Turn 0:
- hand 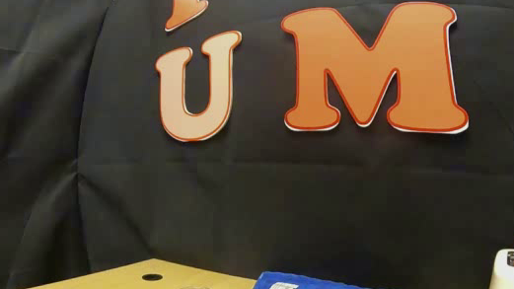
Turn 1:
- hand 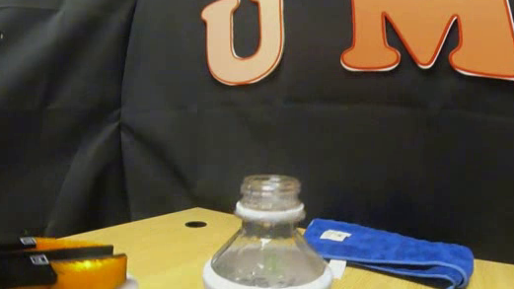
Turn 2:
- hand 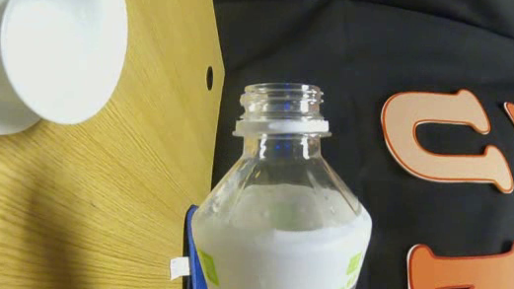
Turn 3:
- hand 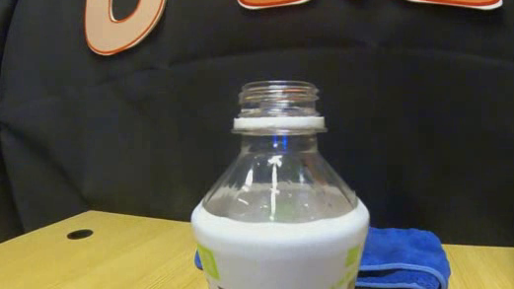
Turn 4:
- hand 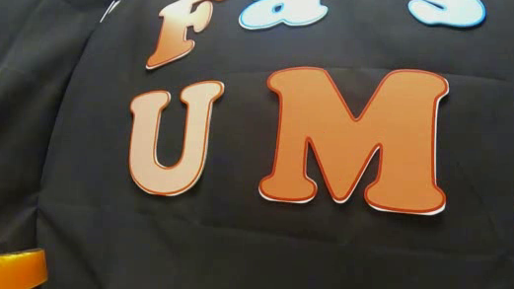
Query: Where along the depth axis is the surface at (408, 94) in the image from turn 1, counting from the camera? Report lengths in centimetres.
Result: The z-distance from the camera to the surface at (408, 94) in the image from turn 1 is 52.4cm.
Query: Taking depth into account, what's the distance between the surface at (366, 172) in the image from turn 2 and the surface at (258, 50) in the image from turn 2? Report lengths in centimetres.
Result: The 3D distance between the surface at (366, 172) in the image from turn 2 and the surface at (258, 50) in the image from turn 2 comes to 42.8cm.
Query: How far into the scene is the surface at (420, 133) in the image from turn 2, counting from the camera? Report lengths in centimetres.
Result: The surface at (420, 133) in the image from turn 2 sits 63.1cm from the camera.
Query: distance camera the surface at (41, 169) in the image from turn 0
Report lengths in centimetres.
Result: The estimated depth of the surface at (41, 169) in the image from turn 0 from the camera is 89.6cm.
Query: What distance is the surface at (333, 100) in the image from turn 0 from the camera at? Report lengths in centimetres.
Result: The surface at (333, 100) in the image from turn 0 appears at a camera distance of 60.7cm.
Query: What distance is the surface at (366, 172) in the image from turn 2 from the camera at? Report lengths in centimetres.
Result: Measured from the camera, the surface at (366, 172) in the image from turn 2 is 58.5cm away.
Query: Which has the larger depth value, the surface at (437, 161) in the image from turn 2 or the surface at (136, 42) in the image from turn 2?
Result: Of the surface at (437, 161) in the image from turn 2 and the surface at (136, 42) in the image from turn 2, the camera is farther from the surface at (437, 161) in the image from turn 2.
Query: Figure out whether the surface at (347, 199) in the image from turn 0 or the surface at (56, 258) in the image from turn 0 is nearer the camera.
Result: Of the surface at (56, 258) in the image from turn 0 and the surface at (347, 199) in the image from turn 0, the lower depth value goes to the surface at (347, 199) in the image from turn 0.
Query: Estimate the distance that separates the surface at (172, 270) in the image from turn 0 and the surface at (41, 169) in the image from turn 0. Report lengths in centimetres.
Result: In the real scene, the surface at (172, 270) in the image from turn 0 and the surface at (41, 169) in the image from turn 0 are separated by 60.7cm, point to point.
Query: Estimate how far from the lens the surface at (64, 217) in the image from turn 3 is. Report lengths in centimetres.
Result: The camera is separated from the surface at (64, 217) in the image from turn 3 by 67.3cm.
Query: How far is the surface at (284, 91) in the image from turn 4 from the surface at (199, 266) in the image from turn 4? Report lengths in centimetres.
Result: Measured in 3D, the distance from the surface at (284, 91) in the image from turn 4 to the surface at (199, 266) in the image from turn 4 is 46.3cm.
